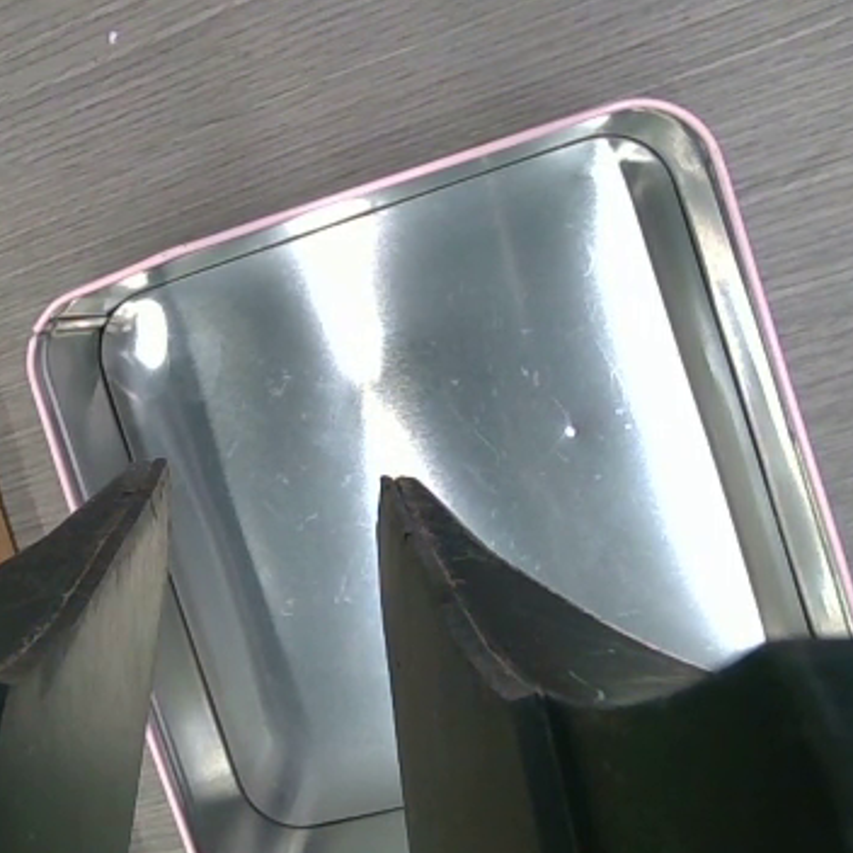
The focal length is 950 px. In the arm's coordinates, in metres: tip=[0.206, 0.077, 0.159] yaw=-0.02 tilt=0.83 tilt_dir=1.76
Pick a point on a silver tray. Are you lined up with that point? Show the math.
Silver tray: pixel (522, 325)
Where the gripper would land if it went straight down: (384, 405)
Error right in the picture ~ 0.041 m
Error up in the picture ~ 0.025 m
Picture right, in the arm's axes = (cos(yaw), sin(yaw)) = (cos(-0.02), sin(-0.02)) = (1.000, -0.020)
Picture up, in the arm's axes = (-sin(yaw), cos(yaw)) = (0.020, 1.000)
Move = error right * picture right + error up * picture up = 0.041 * (1.000, -0.020) + 0.025 * (0.020, 1.000) = (0.042, 0.024) m
Target = tip + move = (0.206, 0.077) + (0.042, 0.024) = (0.248, 0.101) m
Length of the move = sqrt(0.042**2 + 0.024**2) = 0.048 m
Lined up (within 0.02 m)? 0.048 >= 0.02, so no
